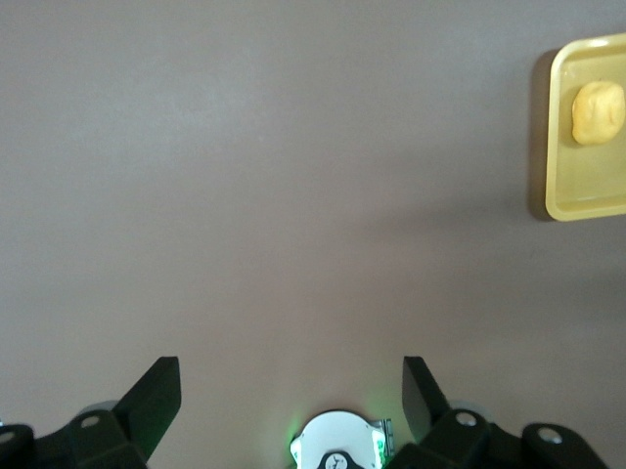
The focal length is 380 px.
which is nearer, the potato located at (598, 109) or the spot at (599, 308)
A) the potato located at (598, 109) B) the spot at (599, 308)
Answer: A) the potato located at (598, 109)
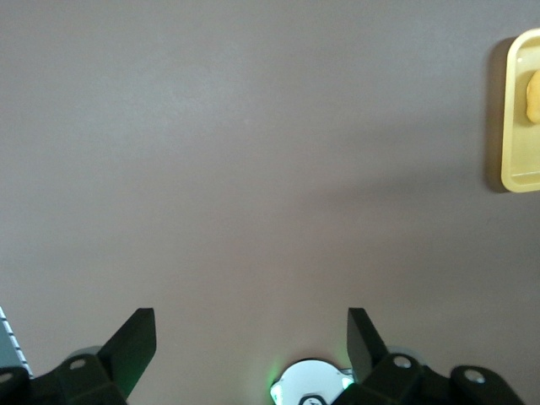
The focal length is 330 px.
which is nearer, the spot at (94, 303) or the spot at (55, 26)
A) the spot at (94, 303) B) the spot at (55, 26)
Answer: B) the spot at (55, 26)
